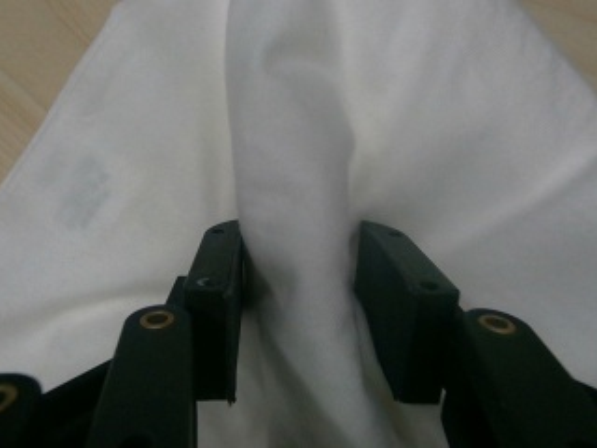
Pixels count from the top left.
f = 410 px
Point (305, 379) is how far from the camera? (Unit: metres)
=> 0.083 metres
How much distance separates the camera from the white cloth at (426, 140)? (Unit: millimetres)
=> 119 millimetres
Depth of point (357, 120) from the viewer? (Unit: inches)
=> 4.8 inches
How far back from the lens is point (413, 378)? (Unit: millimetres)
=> 74 millimetres
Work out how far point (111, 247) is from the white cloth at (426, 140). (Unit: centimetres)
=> 9.9 centimetres
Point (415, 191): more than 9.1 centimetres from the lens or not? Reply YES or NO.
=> YES
